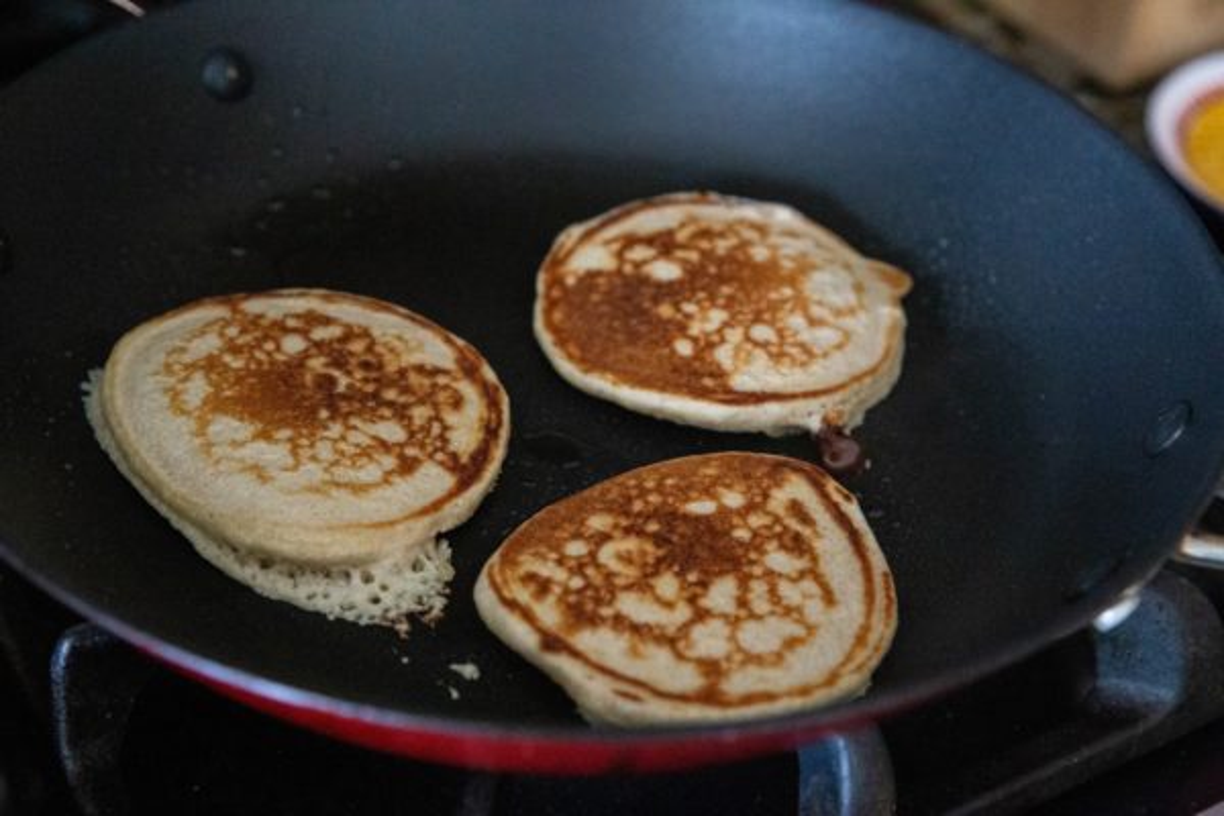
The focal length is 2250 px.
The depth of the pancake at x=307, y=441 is 53.5 cm.
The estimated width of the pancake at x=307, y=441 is 9.5 cm.
